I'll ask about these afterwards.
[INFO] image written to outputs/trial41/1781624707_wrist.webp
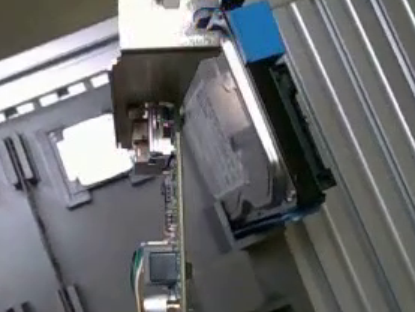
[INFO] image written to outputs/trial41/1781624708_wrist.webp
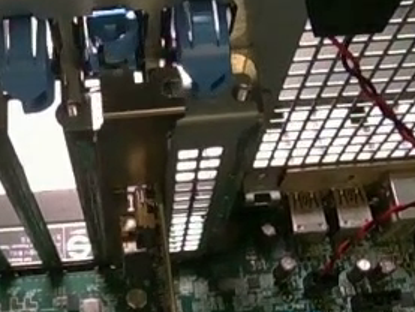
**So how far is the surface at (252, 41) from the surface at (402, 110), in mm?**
68 mm

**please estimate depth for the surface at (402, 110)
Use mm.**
195 mm

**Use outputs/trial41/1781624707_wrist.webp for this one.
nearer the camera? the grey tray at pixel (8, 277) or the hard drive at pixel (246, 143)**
the hard drive

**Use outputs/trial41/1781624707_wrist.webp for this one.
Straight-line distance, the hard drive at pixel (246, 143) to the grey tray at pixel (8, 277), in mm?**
196 mm

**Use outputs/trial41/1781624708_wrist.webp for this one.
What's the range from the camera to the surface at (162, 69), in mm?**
140 mm

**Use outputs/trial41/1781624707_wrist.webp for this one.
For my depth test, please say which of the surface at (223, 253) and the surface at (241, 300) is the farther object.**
the surface at (223, 253)

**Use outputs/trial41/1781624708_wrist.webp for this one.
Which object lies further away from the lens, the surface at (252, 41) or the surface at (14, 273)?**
the surface at (14, 273)

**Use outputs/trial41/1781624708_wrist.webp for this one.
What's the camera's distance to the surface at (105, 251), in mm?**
213 mm

